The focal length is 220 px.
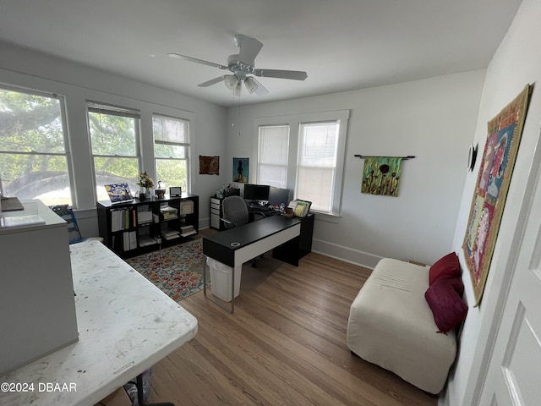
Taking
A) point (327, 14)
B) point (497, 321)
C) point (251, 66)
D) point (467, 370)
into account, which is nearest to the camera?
point (497, 321)

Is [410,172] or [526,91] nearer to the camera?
[526,91]

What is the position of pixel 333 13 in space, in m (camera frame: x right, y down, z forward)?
(0.46, -1.37, 1.58)

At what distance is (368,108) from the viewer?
3.08 m

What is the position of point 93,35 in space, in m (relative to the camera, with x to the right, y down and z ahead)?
(-1.64, -1.55, 2.02)

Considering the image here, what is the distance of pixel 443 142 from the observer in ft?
8.59

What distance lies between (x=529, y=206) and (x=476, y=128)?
2240 mm

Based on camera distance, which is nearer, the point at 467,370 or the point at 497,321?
the point at 497,321

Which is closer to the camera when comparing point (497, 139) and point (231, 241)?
point (497, 139)

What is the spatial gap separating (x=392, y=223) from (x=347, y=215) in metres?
0.63

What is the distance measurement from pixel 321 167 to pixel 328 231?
1063 mm

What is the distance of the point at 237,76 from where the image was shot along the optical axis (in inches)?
81.5

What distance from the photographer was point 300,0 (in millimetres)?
1457

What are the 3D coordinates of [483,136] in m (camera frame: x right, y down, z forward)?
(1.81, -0.56, 1.85)

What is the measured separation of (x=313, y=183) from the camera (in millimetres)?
3750

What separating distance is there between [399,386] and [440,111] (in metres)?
2.85

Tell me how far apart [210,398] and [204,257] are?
1.24 meters

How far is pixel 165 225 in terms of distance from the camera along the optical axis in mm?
3936

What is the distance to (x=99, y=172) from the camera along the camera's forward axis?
317 centimetres

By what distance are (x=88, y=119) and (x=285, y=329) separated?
11.8 ft

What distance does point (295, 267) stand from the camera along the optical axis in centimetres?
326

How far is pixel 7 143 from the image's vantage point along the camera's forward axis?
244cm

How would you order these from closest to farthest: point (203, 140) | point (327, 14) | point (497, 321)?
point (497, 321) → point (327, 14) → point (203, 140)
